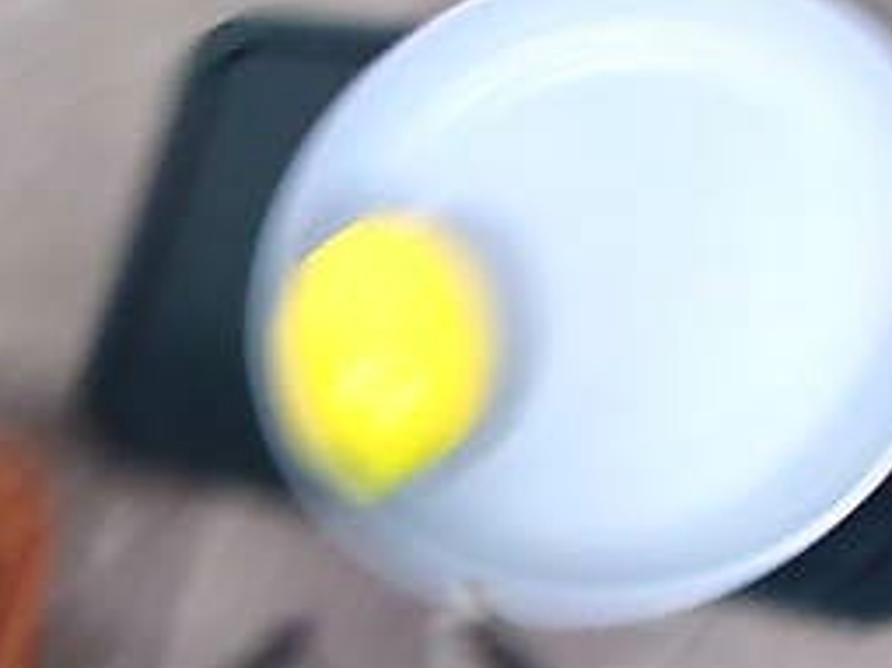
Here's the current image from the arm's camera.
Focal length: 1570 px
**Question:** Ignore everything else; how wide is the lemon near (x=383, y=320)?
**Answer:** 7 cm

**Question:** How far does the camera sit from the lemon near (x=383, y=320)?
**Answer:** 41 cm

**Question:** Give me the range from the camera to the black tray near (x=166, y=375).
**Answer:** 49 cm

